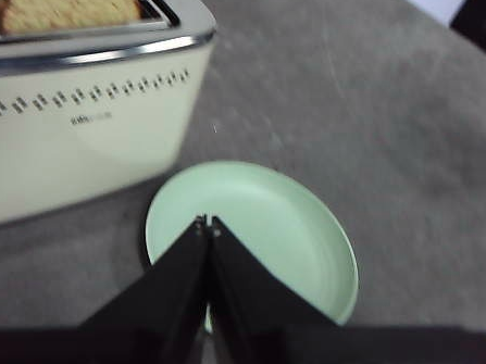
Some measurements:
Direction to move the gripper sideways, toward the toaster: left.
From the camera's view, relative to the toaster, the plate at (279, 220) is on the right.
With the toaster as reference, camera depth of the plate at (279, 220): farther.
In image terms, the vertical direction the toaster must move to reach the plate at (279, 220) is down.
